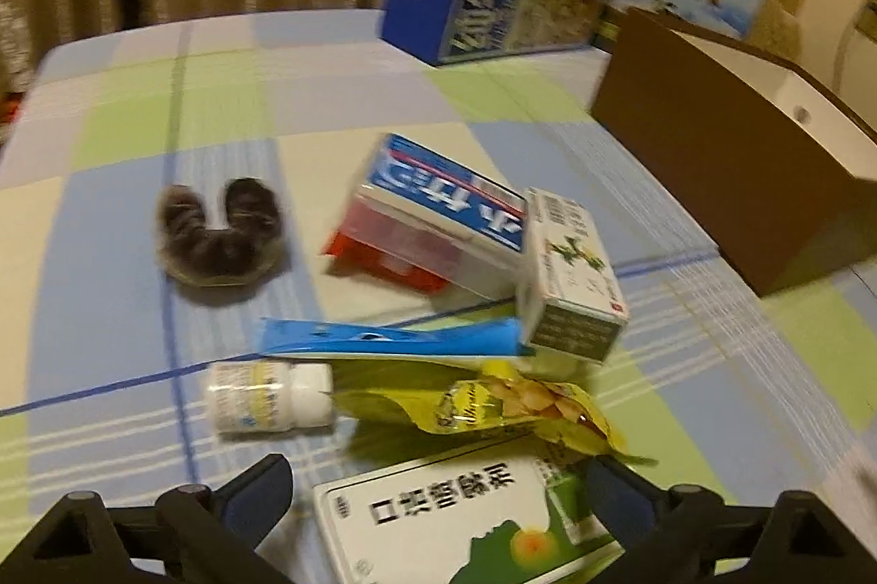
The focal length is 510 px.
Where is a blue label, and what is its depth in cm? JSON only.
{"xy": [410, 170], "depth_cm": 21.9}
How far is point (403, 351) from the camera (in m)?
0.20
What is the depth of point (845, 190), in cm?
24.0
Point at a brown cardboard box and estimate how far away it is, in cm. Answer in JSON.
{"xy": [797, 192], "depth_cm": 27.1}
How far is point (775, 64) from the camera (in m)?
0.47
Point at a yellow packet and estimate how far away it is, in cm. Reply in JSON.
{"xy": [558, 411], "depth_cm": 16.6}
